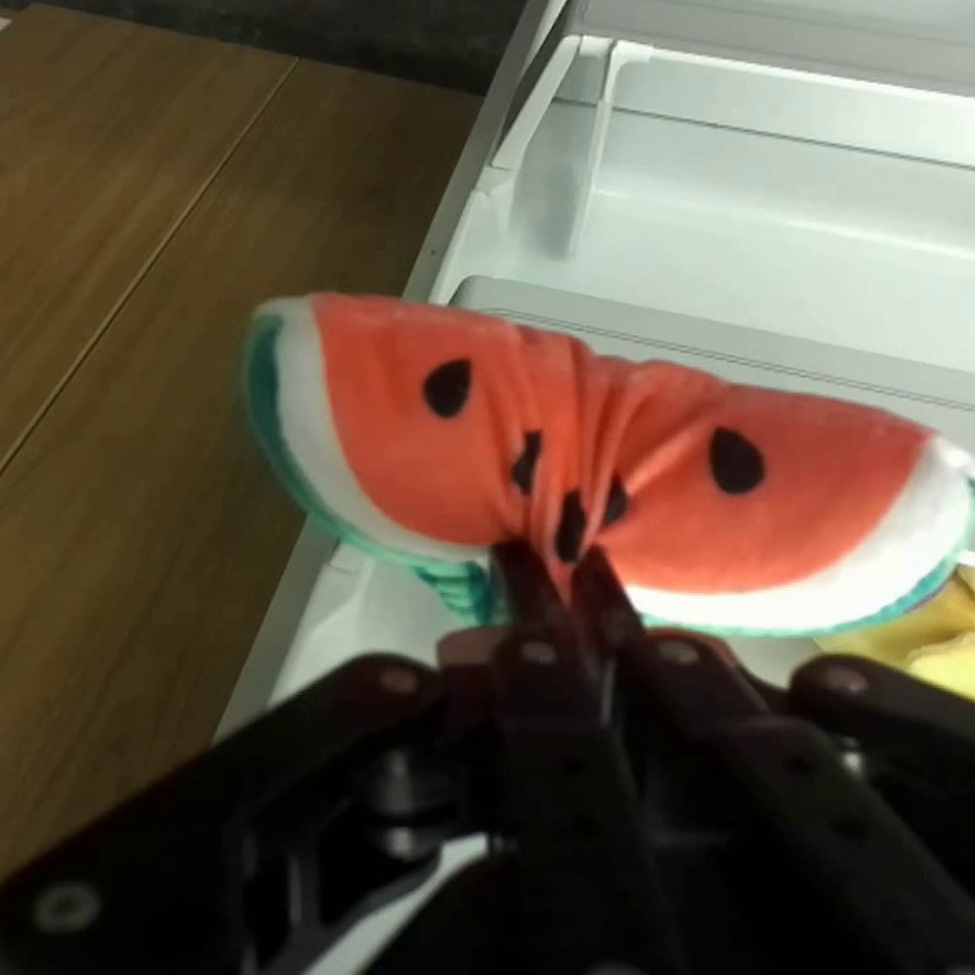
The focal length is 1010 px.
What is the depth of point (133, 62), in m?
1.148
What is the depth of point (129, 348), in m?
0.825
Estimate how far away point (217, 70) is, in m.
1.145
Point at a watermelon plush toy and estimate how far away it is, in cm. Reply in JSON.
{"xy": [422, 425], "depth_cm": 16.5}
